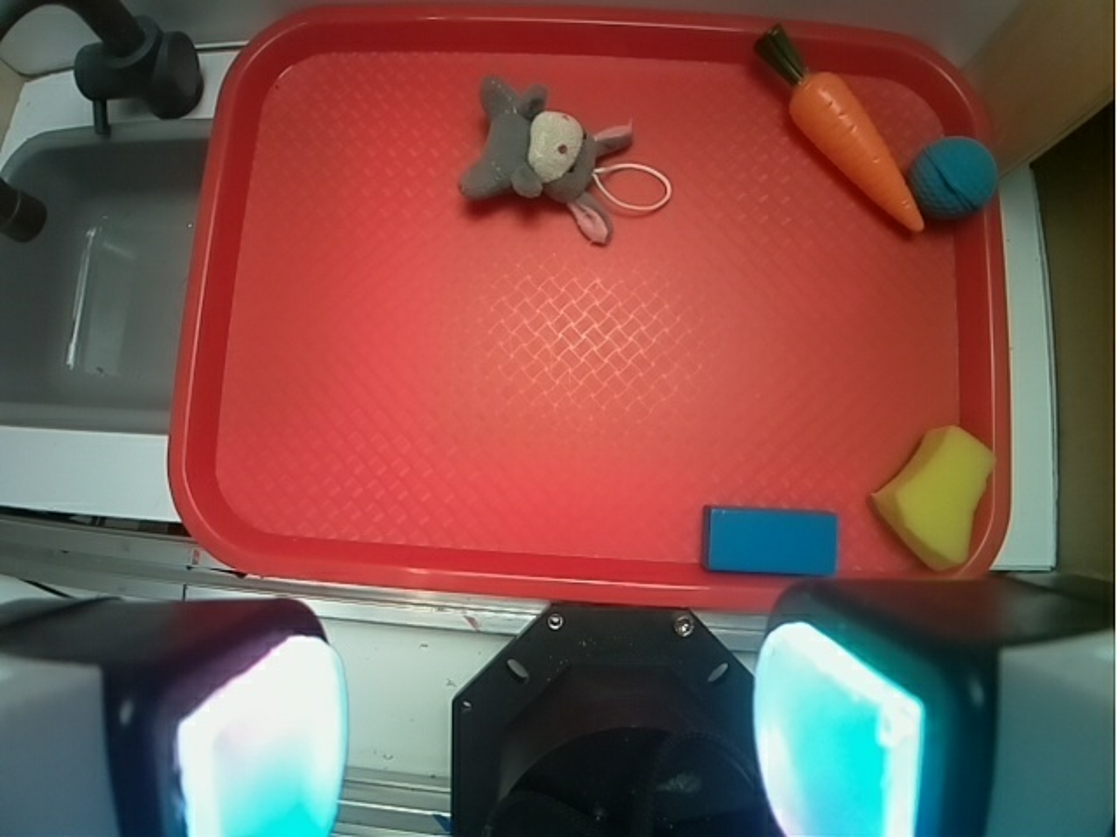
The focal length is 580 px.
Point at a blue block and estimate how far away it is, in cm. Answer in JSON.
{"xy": [770, 539], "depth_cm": 26.8}
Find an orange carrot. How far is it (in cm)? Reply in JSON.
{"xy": [852, 140], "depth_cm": 28.3}
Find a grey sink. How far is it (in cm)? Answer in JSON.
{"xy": [88, 297], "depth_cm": 32.2}
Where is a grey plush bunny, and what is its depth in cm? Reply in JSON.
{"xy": [541, 154], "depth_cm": 27.2}
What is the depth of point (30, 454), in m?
0.31
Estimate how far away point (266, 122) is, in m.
0.31
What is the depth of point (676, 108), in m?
0.31
